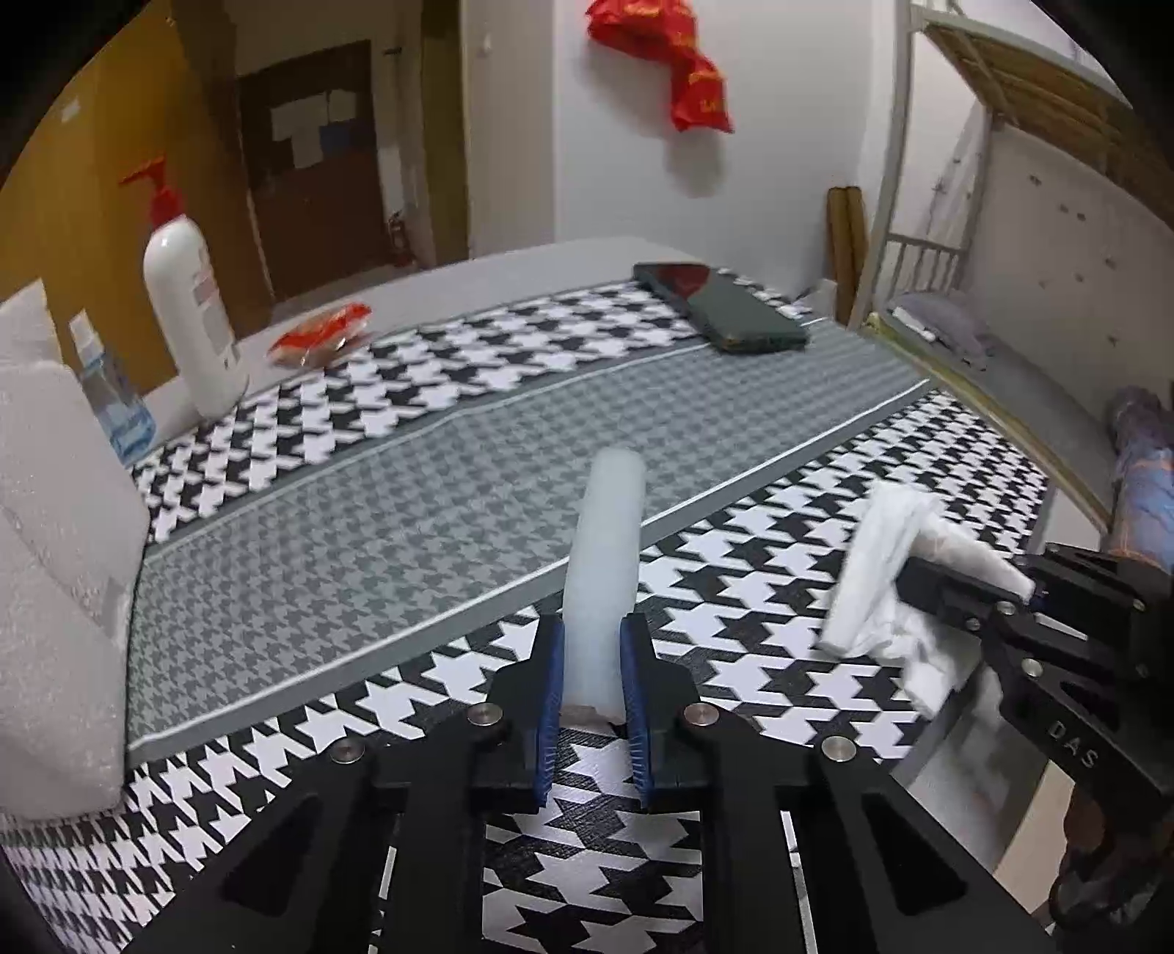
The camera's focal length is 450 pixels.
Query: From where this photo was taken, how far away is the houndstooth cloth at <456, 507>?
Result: 17.6 cm
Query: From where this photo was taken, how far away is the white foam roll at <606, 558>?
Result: 14.5 cm
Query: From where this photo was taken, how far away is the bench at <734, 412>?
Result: 22.2 cm
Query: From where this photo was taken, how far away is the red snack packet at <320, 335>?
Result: 25.8 cm
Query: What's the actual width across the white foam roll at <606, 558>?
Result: 2.3 cm
